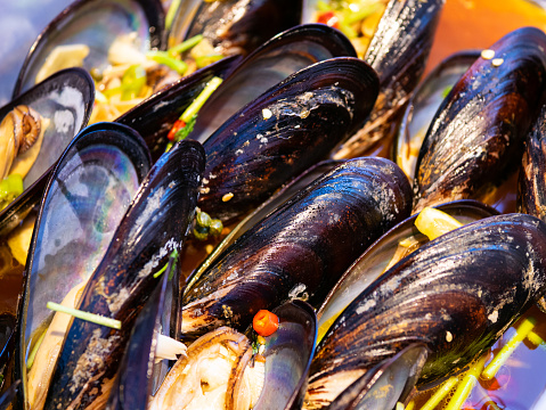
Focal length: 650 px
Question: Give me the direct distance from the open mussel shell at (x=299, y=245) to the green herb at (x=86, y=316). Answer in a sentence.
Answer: My estimate is 5.2cm.

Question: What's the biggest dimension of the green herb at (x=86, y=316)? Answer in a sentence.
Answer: I'd guess 1.5cm.

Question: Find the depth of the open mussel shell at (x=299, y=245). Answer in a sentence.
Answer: That's 15.5cm.

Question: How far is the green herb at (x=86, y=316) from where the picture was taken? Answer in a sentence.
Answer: Its depth is about 13.1cm.

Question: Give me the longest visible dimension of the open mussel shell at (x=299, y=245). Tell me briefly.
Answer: 6.5cm.

